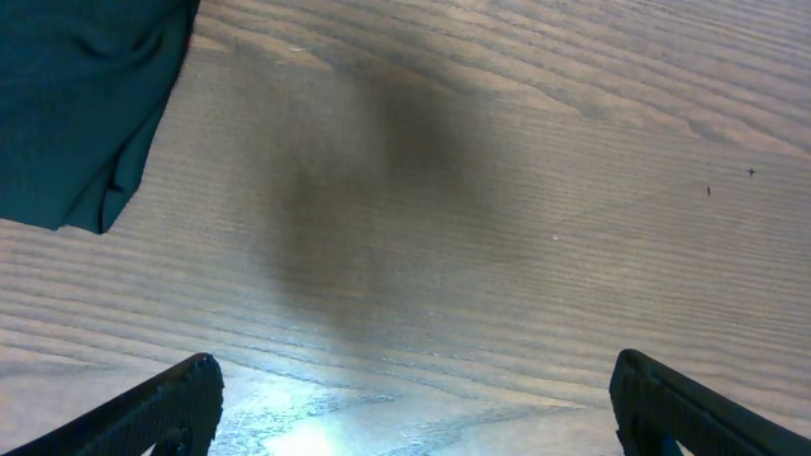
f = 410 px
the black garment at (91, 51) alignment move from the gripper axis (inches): 6.1 to the left, 2.5 up
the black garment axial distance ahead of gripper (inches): 5.8
